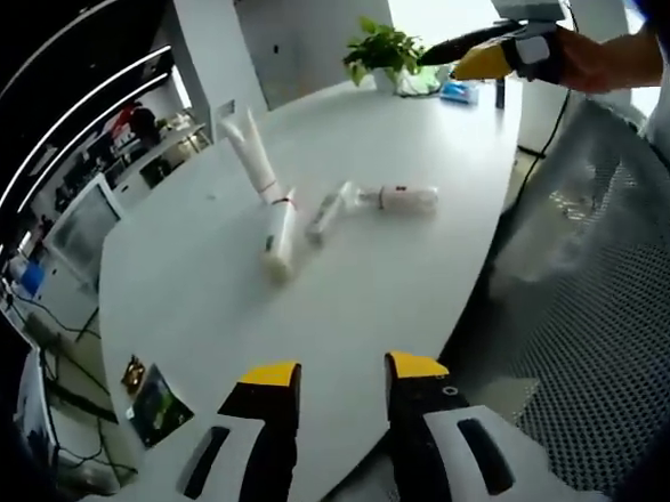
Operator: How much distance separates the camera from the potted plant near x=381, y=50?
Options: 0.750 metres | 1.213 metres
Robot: 0.750 metres
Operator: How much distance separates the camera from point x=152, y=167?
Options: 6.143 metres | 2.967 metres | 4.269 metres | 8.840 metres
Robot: 2.967 metres
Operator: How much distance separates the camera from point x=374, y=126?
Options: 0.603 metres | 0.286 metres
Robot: 0.603 metres
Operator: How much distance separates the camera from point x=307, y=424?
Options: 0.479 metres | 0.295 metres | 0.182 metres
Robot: 0.182 metres
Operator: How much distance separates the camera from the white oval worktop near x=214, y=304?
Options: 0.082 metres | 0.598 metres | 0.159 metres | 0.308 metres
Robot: 0.308 metres
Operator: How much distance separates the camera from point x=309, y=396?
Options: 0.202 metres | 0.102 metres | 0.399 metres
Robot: 0.202 metres
